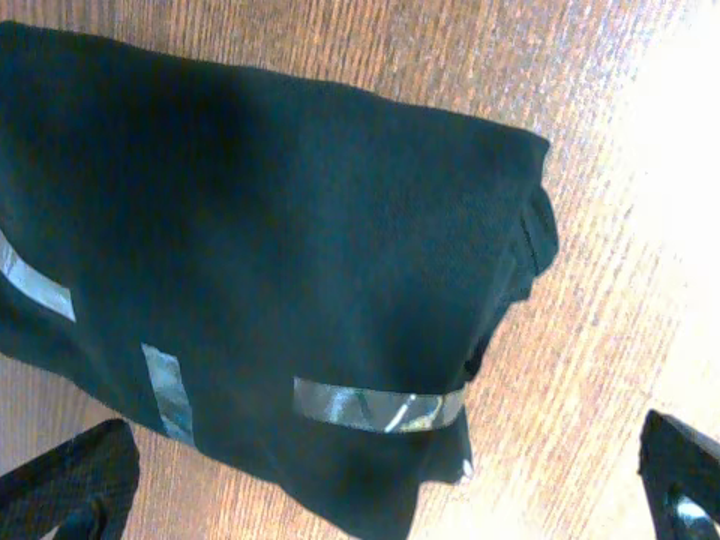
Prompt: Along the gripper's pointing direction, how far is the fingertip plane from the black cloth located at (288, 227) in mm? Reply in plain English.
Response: Moving straight along its axis, the tool tip reaches the level of the black cloth after 48 mm.

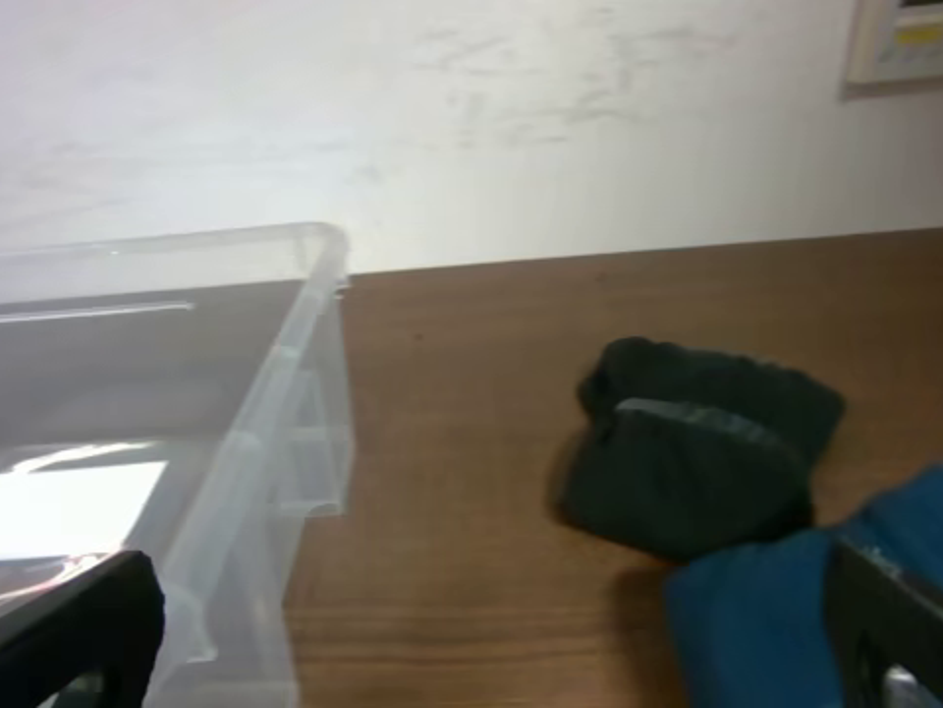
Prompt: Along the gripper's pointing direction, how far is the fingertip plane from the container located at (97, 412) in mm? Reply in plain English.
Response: Moving straight along its axis, the tool tip reaches the level of the container after 278 mm.

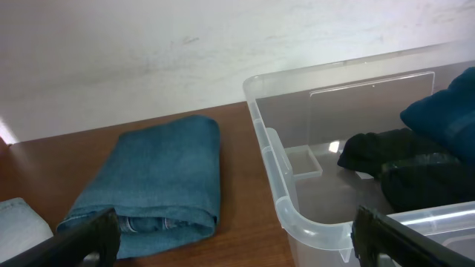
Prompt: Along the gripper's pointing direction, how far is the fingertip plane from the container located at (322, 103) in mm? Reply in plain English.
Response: Moving straight along its axis, the tool tip reaches the level of the container after 286 mm.

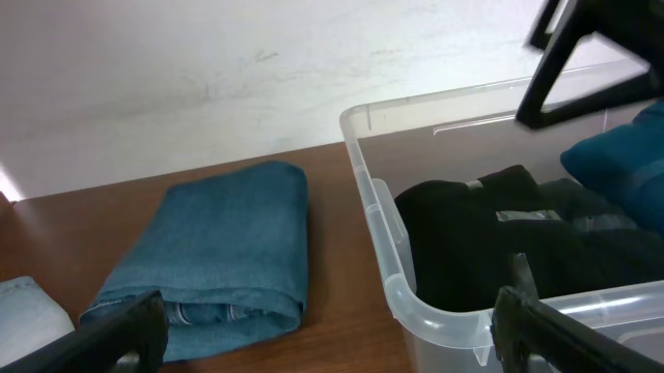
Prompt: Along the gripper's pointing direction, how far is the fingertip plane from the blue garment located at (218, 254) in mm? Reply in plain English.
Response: Moving straight along its axis, the tool tip reaches the level of the blue garment located at (218, 254) after 186 mm.

